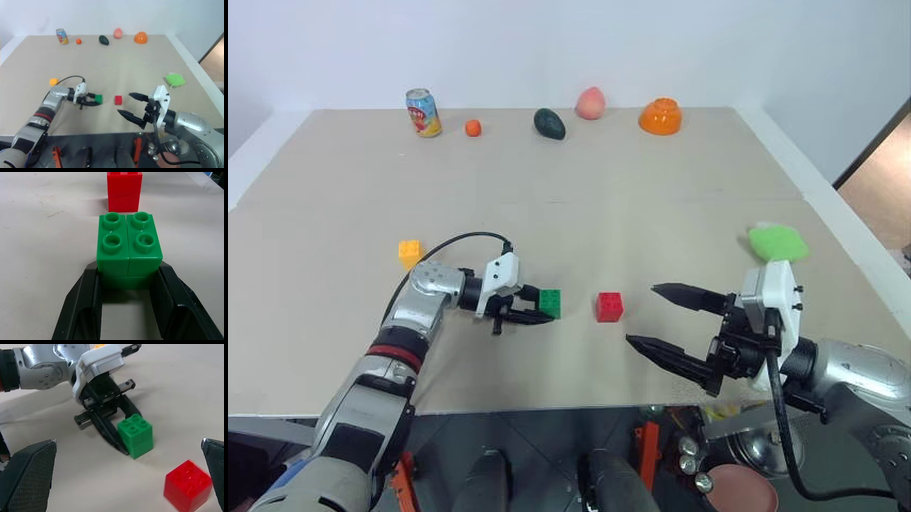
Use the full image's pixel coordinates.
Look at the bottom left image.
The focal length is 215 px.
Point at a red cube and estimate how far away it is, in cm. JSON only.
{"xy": [187, 486], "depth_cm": 17.7}
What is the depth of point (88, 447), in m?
0.273
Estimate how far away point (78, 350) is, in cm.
29.2
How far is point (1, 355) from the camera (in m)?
0.270
